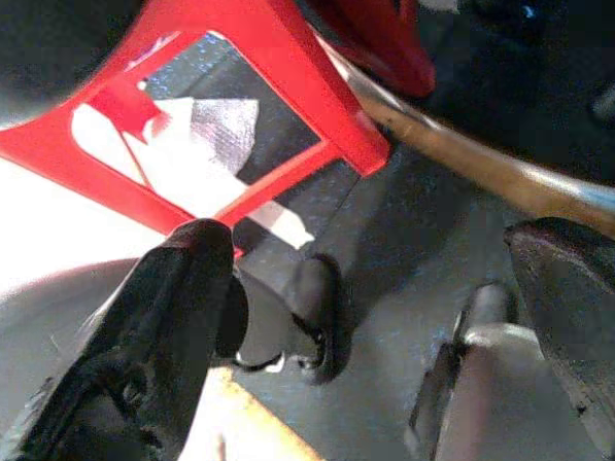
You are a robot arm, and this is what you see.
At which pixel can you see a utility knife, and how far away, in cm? utility knife not found
Measure the straight-line distance from the red stool at (296, 72) to the spot at (422, 351). Roughly is fine. 42 centimeters
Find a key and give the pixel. no key visible
